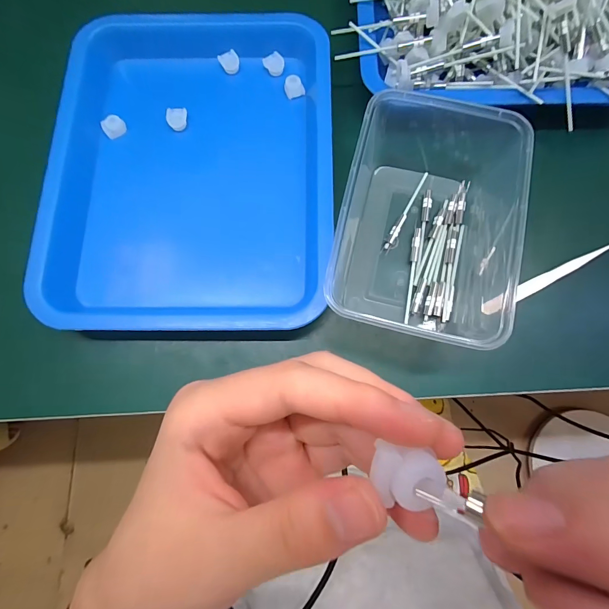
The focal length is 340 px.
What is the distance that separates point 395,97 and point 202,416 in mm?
246

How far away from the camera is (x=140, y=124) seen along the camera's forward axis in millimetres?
314

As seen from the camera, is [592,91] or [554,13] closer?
[554,13]

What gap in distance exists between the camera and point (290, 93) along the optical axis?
31.2cm

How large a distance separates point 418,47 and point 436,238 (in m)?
0.16

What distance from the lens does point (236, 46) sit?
12.46 inches

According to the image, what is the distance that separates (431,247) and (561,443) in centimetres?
98.5

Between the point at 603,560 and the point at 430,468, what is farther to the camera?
the point at 430,468

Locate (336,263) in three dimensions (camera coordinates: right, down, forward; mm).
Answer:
(26, -34, 278)

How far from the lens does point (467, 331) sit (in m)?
0.26

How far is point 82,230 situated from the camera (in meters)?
0.28

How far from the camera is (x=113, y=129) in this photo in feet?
0.99

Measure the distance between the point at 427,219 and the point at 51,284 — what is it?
0.30 meters

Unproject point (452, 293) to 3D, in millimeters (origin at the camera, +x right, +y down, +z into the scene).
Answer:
(115, -9, 265)

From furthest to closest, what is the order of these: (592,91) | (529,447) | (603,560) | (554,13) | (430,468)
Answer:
1. (529,447)
2. (592,91)
3. (554,13)
4. (430,468)
5. (603,560)

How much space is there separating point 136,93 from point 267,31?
13.1 centimetres

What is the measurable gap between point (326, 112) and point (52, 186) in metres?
0.23

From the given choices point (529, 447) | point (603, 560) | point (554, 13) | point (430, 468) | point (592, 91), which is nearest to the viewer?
point (603, 560)

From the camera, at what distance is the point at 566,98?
272mm

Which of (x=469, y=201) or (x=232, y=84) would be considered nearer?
(x=469, y=201)

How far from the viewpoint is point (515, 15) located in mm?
254

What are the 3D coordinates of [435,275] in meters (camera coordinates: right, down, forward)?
(0.104, -0.023, 0.270)

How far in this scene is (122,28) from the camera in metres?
0.30
